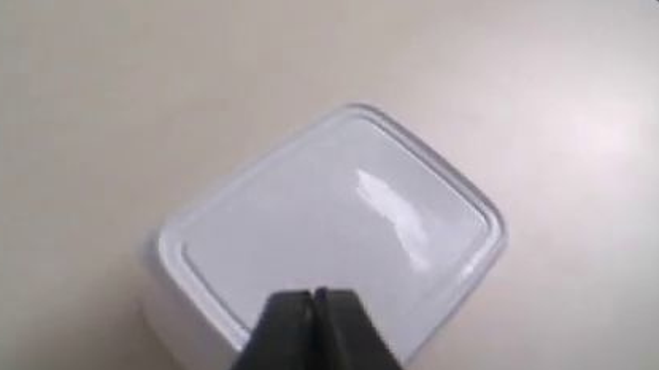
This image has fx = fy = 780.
Prompt: The lid, left or right of the fingertips, and how much?
A) left 1.0 inches
B) right 1.0 inches
Response: B) right 1.0 inches

Prompt: What distance along the pointing axis separates the jaws from the lid?
A) 22.5 inches
B) 11.1 inches
C) 5.5 inches
Response: B) 11.1 inches

